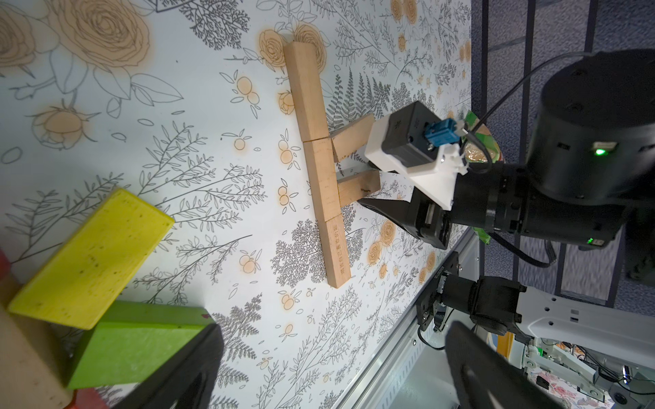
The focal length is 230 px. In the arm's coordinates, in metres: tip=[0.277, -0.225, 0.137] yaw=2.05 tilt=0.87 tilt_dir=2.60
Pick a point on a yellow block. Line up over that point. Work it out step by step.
Yellow block: at (69, 294)
Where the gripper would land: (222, 267)
Error right in the image ≈ -0.076 m
Error up in the image ≈ 0.012 m, after correcting for the viewing angle (in raw pixels, the point is below the landing spot)
Image right, in the arm's axes = (cos(yaw), sin(yaw)) = (cos(2.05), sin(2.05)) = (-0.461, 0.887)
Image up, in the arm's axes = (-sin(yaw), cos(yaw)) = (-0.887, -0.461)
Move = error right × image right + error up × image up = -0.076 × (-0.461, 0.887) + 0.012 × (-0.887, -0.461) = (0.024, -0.073) m
New position = tip + move = (0.277, -0.225) + (0.024, -0.073) = (0.301, -0.298) m
Length of the move = √(0.024² + (-0.073)²) = 0.077 m
Already lined up (within 0.02 m)? 0.077 ≥ 0.02, so no
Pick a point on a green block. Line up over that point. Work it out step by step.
Green block: at (140, 333)
Where the gripper would land: (222, 267)
Error right in the image ≈ -0.053 m
Error up in the image ≈ -0.015 m
Image right, in the arm's axes = (cos(yaw), sin(yaw)) = (cos(2.05), sin(2.05)) = (-0.461, 0.887)
Image up, in the arm's axes = (-sin(yaw), cos(yaw)) = (-0.887, -0.461)
Move = error right × image right + error up × image up = -0.053 × (-0.461, 0.887) + (-0.015) × (-0.887, -0.461) = (0.038, -0.040) m
New position = tip + move = (0.277, -0.225) + (0.038, -0.040) = (0.315, -0.265) m
Length of the move = √(0.038² + (-0.040)²) = 0.055 m
Already lined up (within 0.02 m)? 0.055 ≥ 0.02, so no
